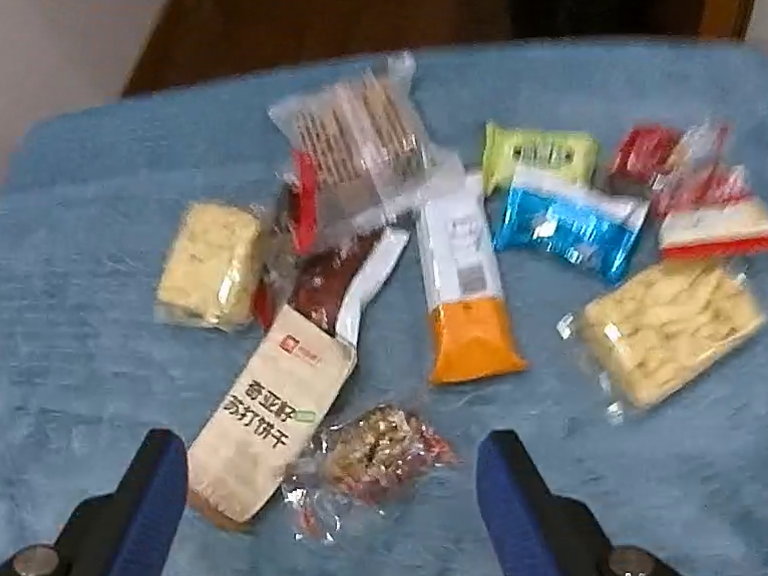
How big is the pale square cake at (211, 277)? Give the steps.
True span ≈ 7.8 cm
Endpoints: (200, 327), (228, 205)
Span in the image = √((228 − 200)² + (327 − 205)²) = 125 px
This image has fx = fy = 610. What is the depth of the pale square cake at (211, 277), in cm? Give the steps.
Depth = focal length × true span / span in the image = 610 × 7.8 / 125 = 38.1 cm
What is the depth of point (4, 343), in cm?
42.6
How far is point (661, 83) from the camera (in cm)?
35.8
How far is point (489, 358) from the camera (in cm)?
30.6
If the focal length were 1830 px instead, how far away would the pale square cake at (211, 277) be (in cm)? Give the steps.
Depth = focal length × true span / span in the image = 1830 × 7.8 / 125 = 114.2 cm
